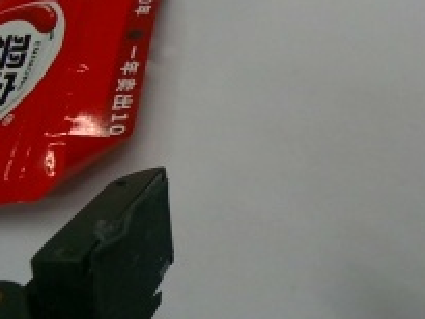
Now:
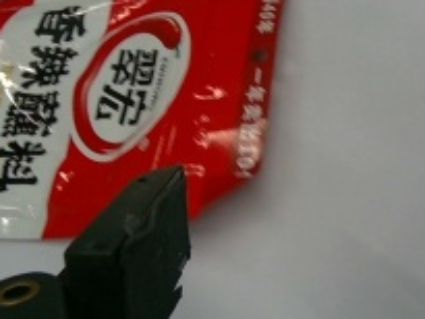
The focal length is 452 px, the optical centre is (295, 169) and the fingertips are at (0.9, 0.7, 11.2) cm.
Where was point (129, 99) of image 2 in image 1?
out of view
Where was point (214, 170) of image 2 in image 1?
[81, 139]
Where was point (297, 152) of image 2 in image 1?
[174, 125]
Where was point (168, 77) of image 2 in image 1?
[40, 58]
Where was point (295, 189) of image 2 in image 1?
[170, 159]
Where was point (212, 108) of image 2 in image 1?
[84, 84]
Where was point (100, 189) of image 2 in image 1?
out of view
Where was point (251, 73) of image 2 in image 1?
[128, 51]
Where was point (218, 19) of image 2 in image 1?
[96, 6]
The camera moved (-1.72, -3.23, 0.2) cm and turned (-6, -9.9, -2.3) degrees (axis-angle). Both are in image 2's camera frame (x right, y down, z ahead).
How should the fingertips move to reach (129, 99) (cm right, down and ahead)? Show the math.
Match in image 1: out of view, so can't triangulate
Depth by eye ~ 21.1 cm
Right of the camera = (x - centre x) * depth / focal length = (129 - 295) * 21.1 / 452 = -7.7 cm
Down from the camera = (y - centre y) * depth / focal length = (99 - 169) * 21.1 / 452 = -3.3 cm
Offset = (right, down, depth) - fingertips = (-7.7, -3.3, 21.1) - (0.9, 0.7, 11.2) = (-8.6, -4.0, 9.9) cm
Between the fingers? no
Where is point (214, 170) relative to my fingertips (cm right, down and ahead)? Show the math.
Match in image 1: (81, 139)
Lens distortion: small
Corrected for the turn = (81, 139) rotated by (6, 9.9, 2.3) degrees = (170, 88)
Parallax in y = 88 - 170 = -82 px
Pixels from centre = 88 - 169 = -81 px
Depth = (focal length * move down - pixels from centre * move ahead) / parallax = (452 * (-3.23) - (-81) * 0.2) / (-82) = (-1459.96 - (-16.2)) / (-82) = -1443.76 / (-82) = 17.6 cm
Right of the camera = (x - centre x) * depth / focal length = (214 - 295) * 17.6 / 452 = -3.2 cm
Down from the camera = (y - centre y) * depth / focal length = (170 - 169) * 17.6 / 452 = 0.0 cm
Offset = (right, down, depth) - fingertips = (-3.2, 0.0, 17.6) - (0.9, 0.7, 11.2) = (-4.1, -0.7, 6.4) cm
Between the fingers? no
